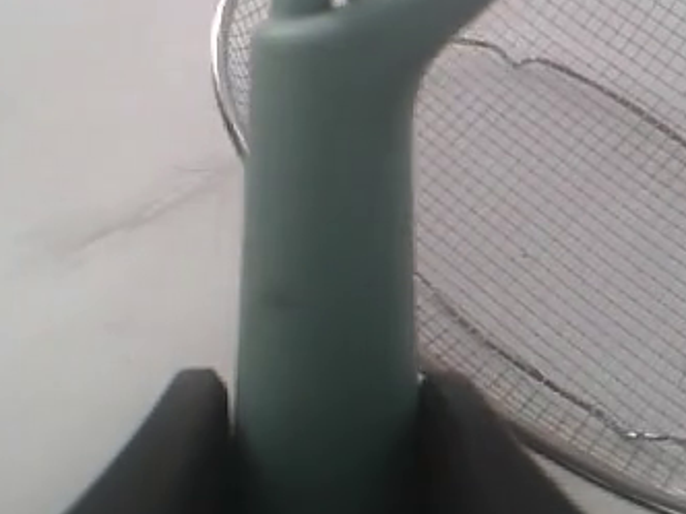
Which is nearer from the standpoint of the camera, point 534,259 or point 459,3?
point 459,3

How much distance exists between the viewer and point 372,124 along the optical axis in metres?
0.105

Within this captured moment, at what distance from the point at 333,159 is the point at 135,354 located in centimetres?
29.3

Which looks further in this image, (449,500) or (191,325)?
(191,325)

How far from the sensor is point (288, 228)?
10.5 centimetres

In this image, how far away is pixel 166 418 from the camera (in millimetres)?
104

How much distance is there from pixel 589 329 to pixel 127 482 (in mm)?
321

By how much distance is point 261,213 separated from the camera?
0.106m

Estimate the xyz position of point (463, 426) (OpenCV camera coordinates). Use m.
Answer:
(0.012, 0.017, 0.102)

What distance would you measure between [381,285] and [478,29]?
1.185ft

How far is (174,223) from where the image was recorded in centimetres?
40.8

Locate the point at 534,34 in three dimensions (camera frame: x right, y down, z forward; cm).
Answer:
(8.4, -9.8, 44.6)

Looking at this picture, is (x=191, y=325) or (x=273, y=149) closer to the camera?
(x=273, y=149)

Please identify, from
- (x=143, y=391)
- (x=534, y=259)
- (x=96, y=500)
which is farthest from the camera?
(x=534, y=259)

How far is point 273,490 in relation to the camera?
105 millimetres

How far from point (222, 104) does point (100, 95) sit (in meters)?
0.100

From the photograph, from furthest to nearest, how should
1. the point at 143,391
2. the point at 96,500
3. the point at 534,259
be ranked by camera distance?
1. the point at 534,259
2. the point at 143,391
3. the point at 96,500

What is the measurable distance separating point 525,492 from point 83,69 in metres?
0.386

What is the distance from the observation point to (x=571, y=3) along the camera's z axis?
17.23 inches

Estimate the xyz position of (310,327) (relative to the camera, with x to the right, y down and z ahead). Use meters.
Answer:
(-0.003, 0.007, 0.104)

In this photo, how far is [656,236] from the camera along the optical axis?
412 mm

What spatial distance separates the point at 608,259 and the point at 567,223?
21 mm

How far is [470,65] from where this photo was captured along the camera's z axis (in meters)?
0.443
